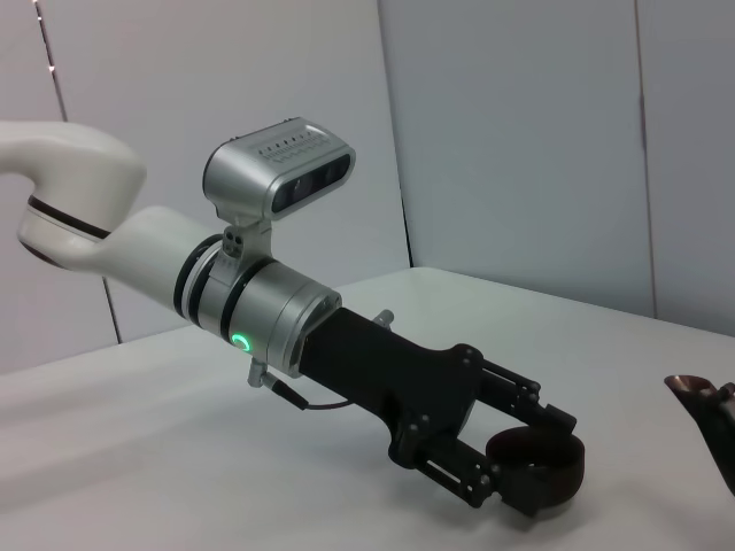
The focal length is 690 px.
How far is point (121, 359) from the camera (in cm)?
75.3
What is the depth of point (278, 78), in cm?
86.2
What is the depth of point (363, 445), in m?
0.480
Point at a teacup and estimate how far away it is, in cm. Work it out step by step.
Position in the image: (542, 473)
Endpoints: (535, 428), (535, 514)
Apparent size = 514 - 428 = 86 px
True size: about 4.9 cm
Distance = focal length * true size / apparent size = 690 * 4.9 / 86 = 39.3 cm
